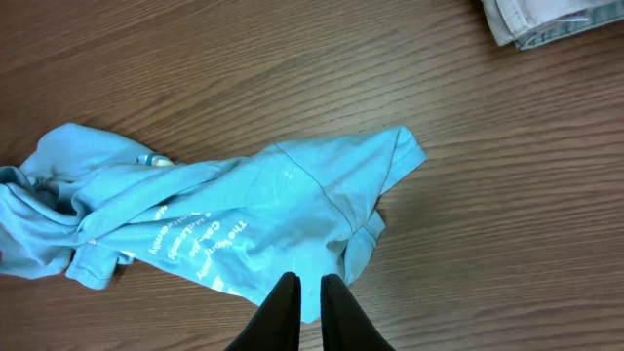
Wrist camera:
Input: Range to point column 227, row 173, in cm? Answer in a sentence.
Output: In camera coordinates, point column 227, row 173 has a depth of 33 cm.
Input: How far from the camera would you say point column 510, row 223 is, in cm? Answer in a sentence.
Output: Point column 510, row 223 appears at a camera distance of 29 cm.
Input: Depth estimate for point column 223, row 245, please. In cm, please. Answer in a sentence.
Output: The depth of point column 223, row 245 is 33 cm.
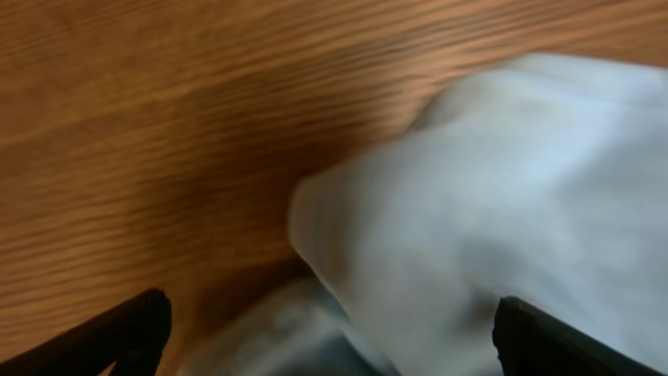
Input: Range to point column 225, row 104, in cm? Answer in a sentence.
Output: In camera coordinates, point column 225, row 104 has a depth of 12 cm.
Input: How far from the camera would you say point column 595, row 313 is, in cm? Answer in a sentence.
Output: Point column 595, row 313 appears at a camera distance of 12 cm.
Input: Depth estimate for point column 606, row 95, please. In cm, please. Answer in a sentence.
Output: The depth of point column 606, row 95 is 11 cm.
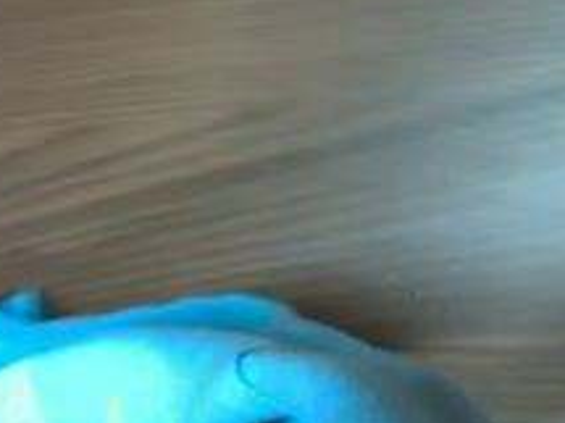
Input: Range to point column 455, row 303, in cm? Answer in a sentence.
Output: In camera coordinates, point column 455, row 303 has a depth of 39 cm.
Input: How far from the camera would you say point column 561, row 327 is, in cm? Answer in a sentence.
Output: Point column 561, row 327 appears at a camera distance of 37 cm.
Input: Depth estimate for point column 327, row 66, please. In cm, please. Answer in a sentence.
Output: The depth of point column 327, row 66 is 41 cm.
